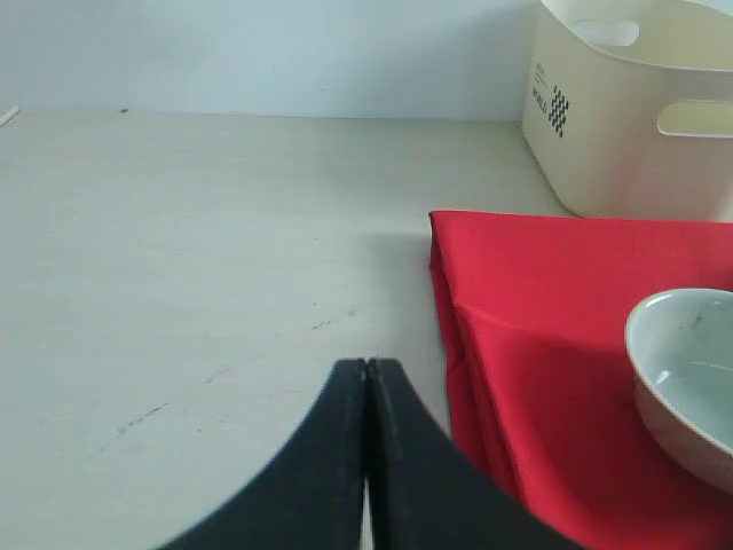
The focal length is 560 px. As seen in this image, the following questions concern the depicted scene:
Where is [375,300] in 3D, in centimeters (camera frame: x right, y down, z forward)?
(0.7, 3.5, 38.7)

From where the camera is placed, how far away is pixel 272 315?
0.372m

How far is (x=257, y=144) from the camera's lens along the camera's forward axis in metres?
0.584

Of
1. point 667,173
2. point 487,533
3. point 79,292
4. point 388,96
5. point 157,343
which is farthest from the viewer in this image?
point 388,96

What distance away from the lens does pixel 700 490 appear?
9.90 inches

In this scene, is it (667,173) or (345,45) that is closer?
(667,173)

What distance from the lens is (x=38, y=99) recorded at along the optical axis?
0.633 meters

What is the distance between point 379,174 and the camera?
0.540 metres

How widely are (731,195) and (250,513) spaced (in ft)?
1.629

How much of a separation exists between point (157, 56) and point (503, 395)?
517mm

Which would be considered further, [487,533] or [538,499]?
[538,499]

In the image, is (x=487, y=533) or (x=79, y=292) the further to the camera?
(x=79, y=292)

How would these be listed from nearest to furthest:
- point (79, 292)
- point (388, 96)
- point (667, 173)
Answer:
point (79, 292) → point (667, 173) → point (388, 96)

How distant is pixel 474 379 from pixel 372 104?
415 mm

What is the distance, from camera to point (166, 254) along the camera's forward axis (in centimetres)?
42.3

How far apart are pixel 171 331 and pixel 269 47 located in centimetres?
36.1

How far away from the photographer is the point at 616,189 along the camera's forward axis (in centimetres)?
45.5

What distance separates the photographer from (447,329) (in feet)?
1.157

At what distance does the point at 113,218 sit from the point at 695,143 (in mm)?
453

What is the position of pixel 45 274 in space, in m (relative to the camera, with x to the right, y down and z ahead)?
(-0.225, 0.018, 0.401)

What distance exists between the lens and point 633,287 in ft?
1.187

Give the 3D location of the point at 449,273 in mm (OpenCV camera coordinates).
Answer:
(55, 15, 361)

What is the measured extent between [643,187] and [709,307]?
6.77 inches
